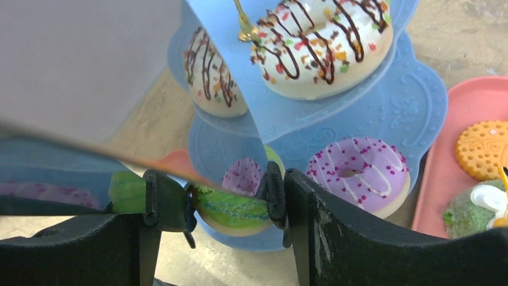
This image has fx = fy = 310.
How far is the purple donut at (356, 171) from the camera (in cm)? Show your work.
Physical size: about 6.1 cm
Edges: (322, 149), (408, 192)
Apparent size = sqrt((408 - 322)^2 + (192 - 149)^2) = 96 px
Depth = focal length * physical size / apparent size = 310 * 6.1 / 96 = 19.7 cm
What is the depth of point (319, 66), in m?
0.139
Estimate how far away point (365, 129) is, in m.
0.252
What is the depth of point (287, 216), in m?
0.139
